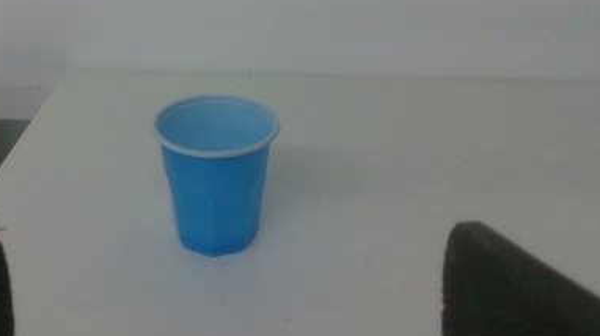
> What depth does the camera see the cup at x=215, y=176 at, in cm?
37.2
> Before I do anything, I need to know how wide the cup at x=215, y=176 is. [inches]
2.2
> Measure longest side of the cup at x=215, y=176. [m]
0.093
